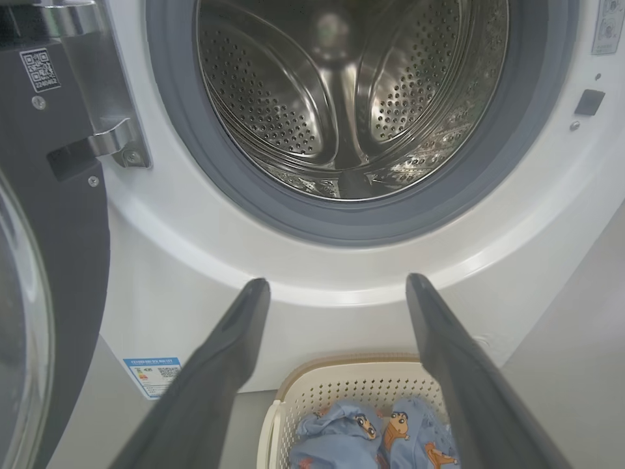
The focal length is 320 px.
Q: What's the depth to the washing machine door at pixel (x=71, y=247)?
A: approx. 21.4 centimeters
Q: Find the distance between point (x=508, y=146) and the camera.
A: approx. 28.7 centimeters
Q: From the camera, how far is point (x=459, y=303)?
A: approx. 38.7 centimeters
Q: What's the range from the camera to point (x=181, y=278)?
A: approx. 33.2 centimeters
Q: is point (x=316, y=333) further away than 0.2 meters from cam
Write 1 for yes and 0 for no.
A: 1
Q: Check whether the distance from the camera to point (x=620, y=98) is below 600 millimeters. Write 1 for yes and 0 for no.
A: 1
